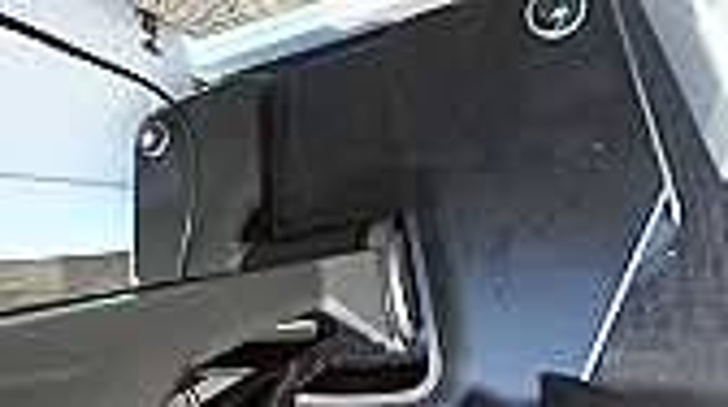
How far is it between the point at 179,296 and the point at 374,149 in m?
0.363

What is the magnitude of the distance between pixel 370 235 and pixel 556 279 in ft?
0.600

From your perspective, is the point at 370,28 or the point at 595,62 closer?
the point at 595,62

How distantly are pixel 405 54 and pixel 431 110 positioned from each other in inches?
3.24

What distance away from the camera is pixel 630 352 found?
0.587 metres

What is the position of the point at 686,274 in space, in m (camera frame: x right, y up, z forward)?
(0.503, -0.103, 0.565)

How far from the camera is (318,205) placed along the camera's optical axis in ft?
1.607

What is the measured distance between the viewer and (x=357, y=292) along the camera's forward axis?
0.288m

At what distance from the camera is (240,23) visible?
739 mm

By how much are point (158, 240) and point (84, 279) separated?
606 mm

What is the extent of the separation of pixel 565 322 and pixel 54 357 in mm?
379

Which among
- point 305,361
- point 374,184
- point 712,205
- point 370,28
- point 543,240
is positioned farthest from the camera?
point 370,28

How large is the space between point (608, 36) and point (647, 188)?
15.5cm

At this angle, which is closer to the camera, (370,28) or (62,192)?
(62,192)

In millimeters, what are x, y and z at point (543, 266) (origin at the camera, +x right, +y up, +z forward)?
(184, -57, 364)

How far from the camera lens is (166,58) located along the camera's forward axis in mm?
765

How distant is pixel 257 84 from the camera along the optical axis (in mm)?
535

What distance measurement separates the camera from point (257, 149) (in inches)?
20.16

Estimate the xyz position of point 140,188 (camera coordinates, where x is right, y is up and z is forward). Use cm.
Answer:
(-32.5, 2.9, 57.7)

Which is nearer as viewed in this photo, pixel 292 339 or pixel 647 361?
pixel 292 339

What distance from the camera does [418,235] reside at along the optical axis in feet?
1.230

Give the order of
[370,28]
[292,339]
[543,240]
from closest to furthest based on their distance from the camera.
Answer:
[292,339] < [543,240] < [370,28]

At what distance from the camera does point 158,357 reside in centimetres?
13.2
